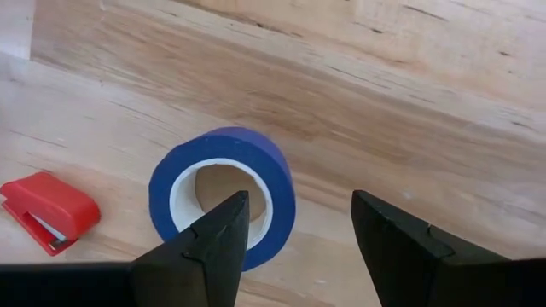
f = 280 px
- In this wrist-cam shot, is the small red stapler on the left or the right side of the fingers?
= left
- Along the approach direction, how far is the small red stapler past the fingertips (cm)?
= 1.6
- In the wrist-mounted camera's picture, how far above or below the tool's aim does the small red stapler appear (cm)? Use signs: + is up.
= -1.6
